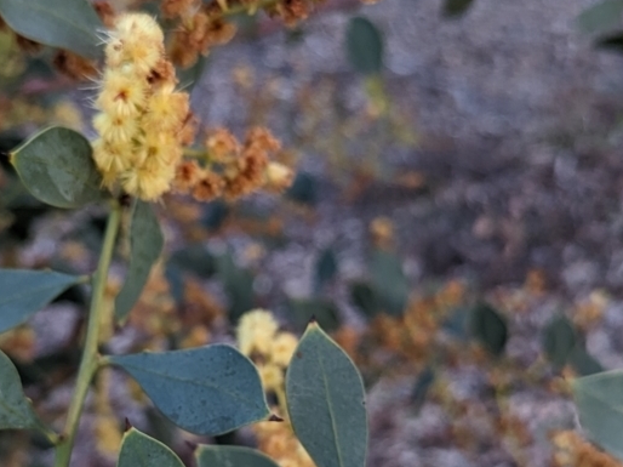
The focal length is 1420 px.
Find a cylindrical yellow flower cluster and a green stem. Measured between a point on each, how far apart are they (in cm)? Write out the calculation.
Cylindrical yellow flower cluster: pixel (138, 110), depth: about 19.2 cm
Green stem: pixel (63, 451), depth: about 18.9 cm
Difference in the image plane: about 4.7 cm
Depth difference = 19.2 - 18.9 = 0.3 cm
Distance = sqrt(difference in the image plane^2 + depth difference^2) = sqrt(4.7^2 + 0.3^2) = 4.7 cm
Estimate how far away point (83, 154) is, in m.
0.196
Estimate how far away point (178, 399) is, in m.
0.189
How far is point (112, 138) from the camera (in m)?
0.194
